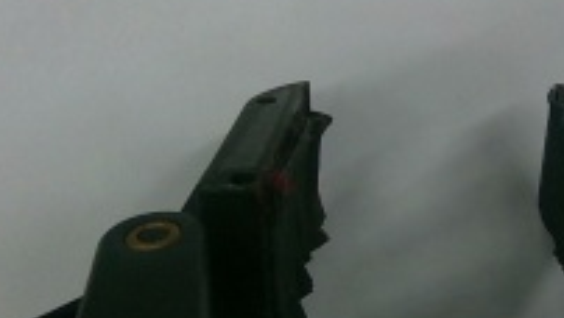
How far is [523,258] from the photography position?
0.337 ft

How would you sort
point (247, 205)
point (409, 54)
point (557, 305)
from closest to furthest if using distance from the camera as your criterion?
point (247, 205)
point (557, 305)
point (409, 54)

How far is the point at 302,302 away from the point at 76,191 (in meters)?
0.052

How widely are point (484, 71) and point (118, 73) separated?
78mm

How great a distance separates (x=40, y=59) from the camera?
144 mm

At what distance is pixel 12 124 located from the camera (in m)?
0.139

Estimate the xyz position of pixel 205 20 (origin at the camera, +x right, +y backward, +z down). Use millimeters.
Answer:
(-17, -137, -31)

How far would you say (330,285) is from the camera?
110mm

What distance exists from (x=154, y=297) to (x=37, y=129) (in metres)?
0.087

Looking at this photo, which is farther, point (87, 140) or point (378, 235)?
point (87, 140)

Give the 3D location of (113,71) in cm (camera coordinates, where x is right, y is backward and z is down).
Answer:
(-3.6, -13.8, -1.9)

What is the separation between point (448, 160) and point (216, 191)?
0.181ft

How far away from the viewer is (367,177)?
0.115m

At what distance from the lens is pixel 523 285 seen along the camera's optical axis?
0.101 metres

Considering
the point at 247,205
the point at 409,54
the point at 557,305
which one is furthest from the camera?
the point at 409,54

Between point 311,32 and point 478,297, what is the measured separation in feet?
0.210

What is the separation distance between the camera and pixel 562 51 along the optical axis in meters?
0.114

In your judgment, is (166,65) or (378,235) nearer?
(378,235)

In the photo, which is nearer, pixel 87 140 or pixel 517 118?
pixel 517 118

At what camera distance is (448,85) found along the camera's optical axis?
0.385ft

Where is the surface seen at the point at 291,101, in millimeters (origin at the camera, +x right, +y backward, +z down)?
(2, -94, -9)

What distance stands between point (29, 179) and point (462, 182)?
0.087m

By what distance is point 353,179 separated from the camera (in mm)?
115
